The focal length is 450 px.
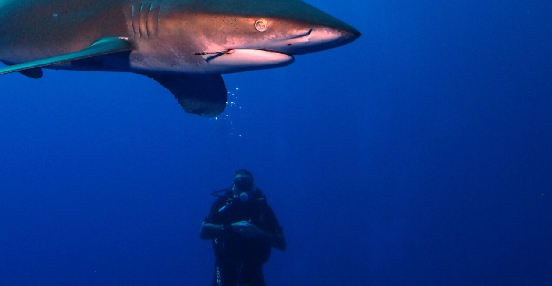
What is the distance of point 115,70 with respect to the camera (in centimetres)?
244

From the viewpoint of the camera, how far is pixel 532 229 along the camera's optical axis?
37510 mm

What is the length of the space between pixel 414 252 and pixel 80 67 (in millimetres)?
41347

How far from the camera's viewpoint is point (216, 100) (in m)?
2.77

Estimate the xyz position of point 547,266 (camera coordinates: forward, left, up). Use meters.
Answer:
(35.24, -16.33, -7.43)

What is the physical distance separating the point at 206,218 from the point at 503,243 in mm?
33010

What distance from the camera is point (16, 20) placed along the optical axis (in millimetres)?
2217

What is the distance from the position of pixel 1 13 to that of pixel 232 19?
1.63m

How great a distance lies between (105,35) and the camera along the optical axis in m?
1.95

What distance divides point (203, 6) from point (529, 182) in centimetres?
4180

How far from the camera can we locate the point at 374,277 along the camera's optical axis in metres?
36.8

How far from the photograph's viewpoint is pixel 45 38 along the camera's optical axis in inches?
82.3

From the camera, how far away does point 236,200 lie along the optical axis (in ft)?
25.4

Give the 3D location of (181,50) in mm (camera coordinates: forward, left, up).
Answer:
(1850, 412, 399)

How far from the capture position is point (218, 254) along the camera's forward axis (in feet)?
26.4

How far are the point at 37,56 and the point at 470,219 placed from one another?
1620 inches

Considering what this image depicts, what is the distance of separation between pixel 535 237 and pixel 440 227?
602 cm

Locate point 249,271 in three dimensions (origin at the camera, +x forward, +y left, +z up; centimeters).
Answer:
(794, 56, -210)
